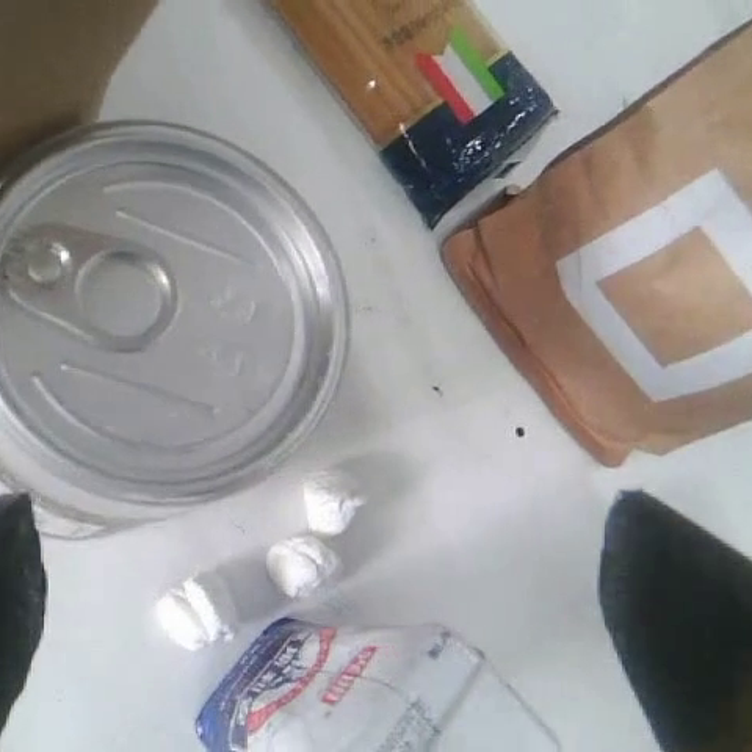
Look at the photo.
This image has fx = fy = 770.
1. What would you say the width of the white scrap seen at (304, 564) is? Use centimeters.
2.1 centimeters.
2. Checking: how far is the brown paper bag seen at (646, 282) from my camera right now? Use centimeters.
26.4 centimeters.
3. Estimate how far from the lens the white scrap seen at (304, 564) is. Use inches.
10.0 inches.
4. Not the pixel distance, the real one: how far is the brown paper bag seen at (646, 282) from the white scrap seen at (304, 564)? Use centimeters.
14.9 centimeters.
